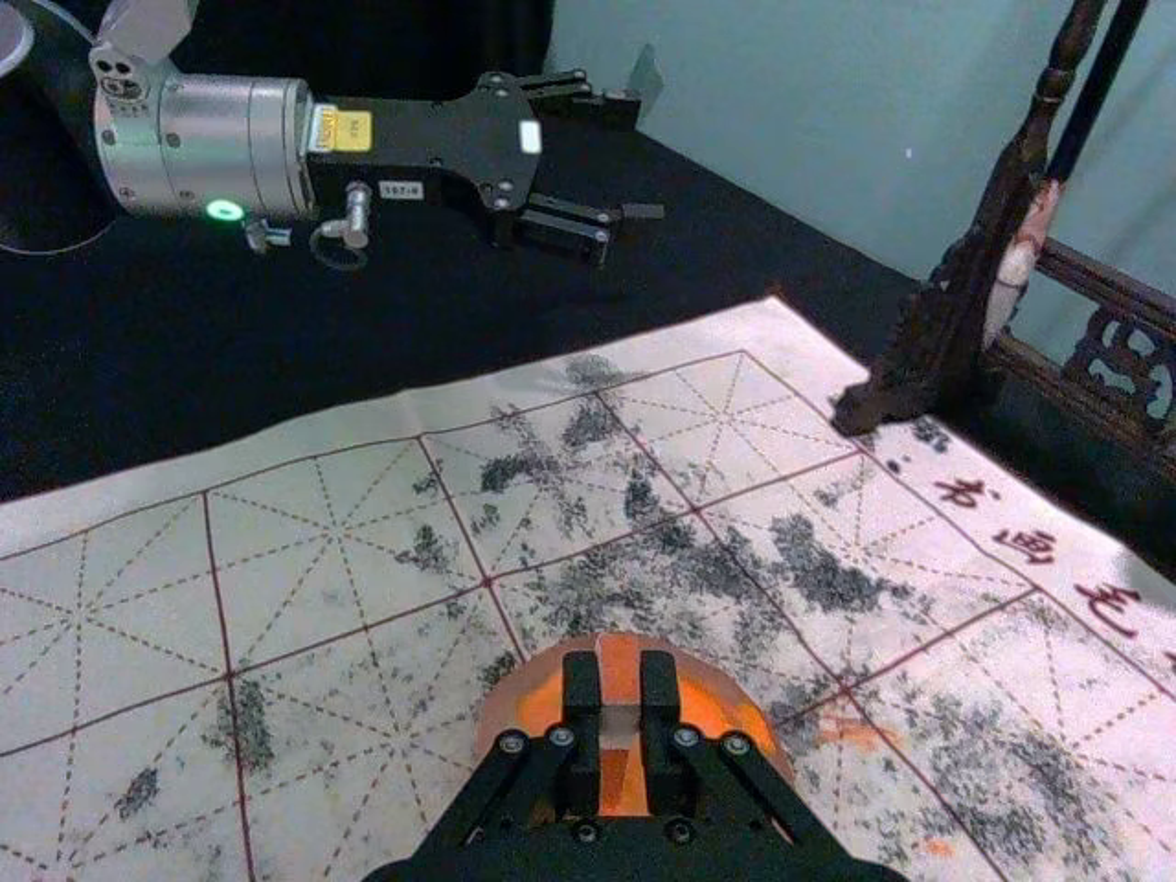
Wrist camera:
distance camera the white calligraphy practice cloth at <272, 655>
26.6 centimeters.
